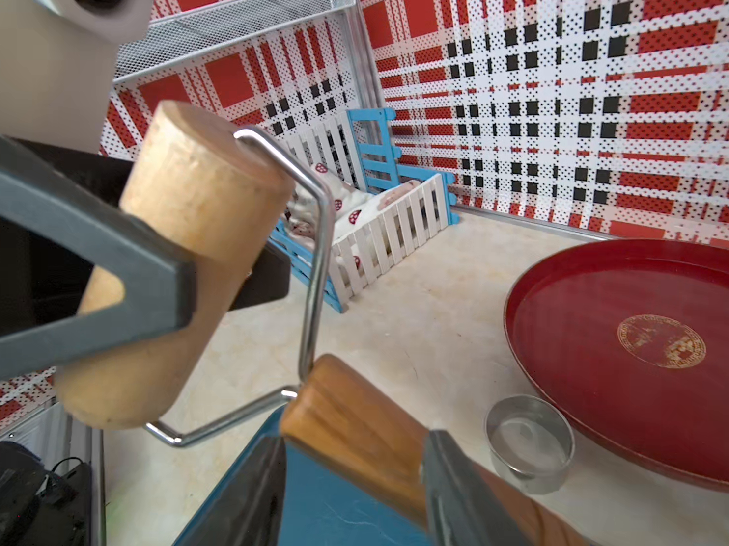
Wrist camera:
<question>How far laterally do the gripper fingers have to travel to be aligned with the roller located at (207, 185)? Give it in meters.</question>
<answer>left by 0.035 m</answer>
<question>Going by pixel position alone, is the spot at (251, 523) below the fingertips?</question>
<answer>yes</answer>
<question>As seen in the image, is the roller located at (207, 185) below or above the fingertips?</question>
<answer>above</answer>
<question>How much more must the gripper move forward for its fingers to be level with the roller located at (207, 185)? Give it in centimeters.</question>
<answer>1.7 cm</answer>
